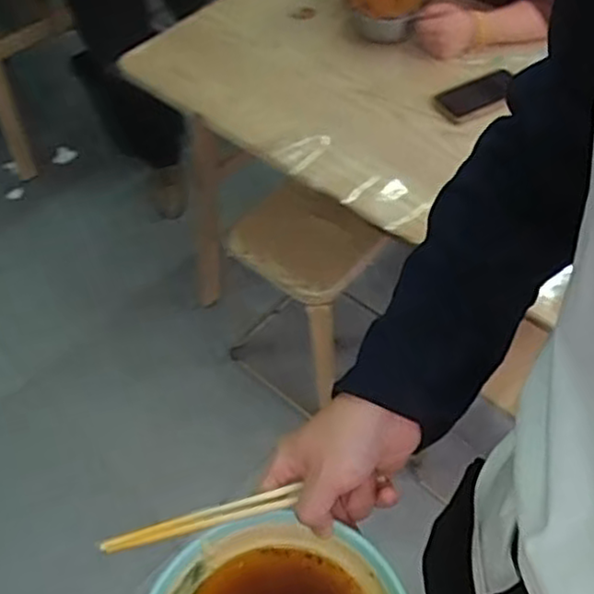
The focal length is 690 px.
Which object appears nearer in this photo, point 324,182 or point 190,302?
point 324,182

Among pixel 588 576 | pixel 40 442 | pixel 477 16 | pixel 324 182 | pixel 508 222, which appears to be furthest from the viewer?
pixel 40 442

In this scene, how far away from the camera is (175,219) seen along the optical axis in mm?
1970

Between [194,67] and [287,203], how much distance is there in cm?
31.6

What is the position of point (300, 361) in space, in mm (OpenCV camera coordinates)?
(10, 156, 1675)

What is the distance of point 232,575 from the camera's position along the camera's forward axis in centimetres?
50.3

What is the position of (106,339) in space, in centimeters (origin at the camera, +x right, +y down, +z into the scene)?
(-49.1, 10.8, 180.1)

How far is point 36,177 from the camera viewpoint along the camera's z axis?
214.0 cm

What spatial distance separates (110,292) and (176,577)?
148.8cm

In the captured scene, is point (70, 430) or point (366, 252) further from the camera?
point (70, 430)

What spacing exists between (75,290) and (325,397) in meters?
0.822

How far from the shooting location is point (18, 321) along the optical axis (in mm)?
1843

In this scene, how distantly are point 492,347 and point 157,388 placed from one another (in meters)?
1.304

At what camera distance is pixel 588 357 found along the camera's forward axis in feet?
1.134

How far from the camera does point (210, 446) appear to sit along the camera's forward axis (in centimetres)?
160.5

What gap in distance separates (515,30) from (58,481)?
4.337ft

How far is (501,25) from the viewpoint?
3.923 ft

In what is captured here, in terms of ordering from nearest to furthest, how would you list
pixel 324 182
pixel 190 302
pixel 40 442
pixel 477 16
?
pixel 324 182 → pixel 477 16 → pixel 40 442 → pixel 190 302

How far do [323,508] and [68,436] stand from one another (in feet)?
4.226

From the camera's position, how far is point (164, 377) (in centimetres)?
170.8

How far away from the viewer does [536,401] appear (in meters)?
0.418

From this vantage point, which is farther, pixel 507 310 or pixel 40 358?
pixel 40 358

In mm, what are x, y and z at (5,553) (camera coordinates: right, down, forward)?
(-607, 534, 1484)
